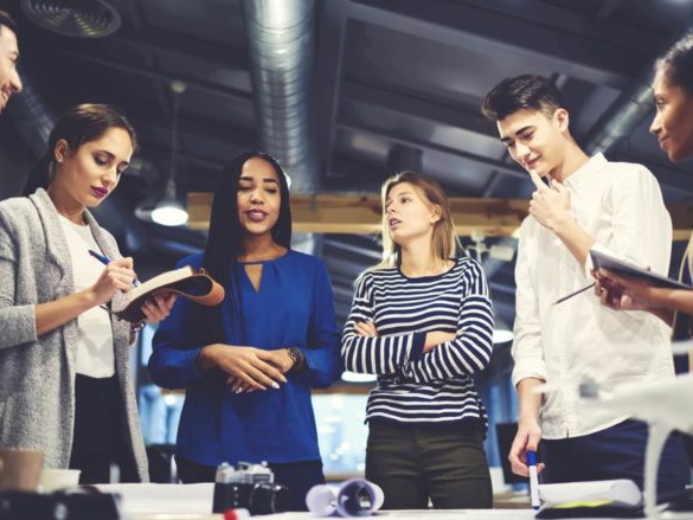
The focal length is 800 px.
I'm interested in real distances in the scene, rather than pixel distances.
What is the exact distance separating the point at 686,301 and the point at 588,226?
89cm

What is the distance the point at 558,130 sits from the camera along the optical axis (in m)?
2.16

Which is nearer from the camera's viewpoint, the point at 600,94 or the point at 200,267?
the point at 200,267

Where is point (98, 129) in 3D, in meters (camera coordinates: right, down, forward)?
(-0.65, -0.34, 2.08)

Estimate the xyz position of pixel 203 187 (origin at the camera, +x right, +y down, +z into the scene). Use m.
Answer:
(-1.66, -0.84, 9.26)

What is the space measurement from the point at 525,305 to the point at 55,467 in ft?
4.00

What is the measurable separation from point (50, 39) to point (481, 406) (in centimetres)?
533

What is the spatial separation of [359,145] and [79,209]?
206 inches

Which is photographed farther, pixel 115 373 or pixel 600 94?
pixel 600 94

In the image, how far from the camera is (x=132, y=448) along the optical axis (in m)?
1.85

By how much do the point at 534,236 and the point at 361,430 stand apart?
9.73m

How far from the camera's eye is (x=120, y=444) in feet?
6.09

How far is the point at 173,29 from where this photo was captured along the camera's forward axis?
5.73 meters

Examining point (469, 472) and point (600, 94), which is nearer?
point (469, 472)

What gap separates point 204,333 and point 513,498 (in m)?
3.63

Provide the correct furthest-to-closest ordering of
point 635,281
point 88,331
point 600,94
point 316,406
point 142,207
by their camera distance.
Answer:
point 316,406
point 142,207
point 600,94
point 88,331
point 635,281

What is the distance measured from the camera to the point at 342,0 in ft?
15.0

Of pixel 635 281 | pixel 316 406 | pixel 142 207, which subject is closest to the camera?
pixel 635 281

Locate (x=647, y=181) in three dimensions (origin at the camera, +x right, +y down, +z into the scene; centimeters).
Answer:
(73, -19, 194)

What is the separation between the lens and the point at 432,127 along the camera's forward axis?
625 centimetres

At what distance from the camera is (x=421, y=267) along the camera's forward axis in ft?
7.33

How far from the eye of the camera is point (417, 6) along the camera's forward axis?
4.51 m

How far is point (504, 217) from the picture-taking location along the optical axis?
624 centimetres
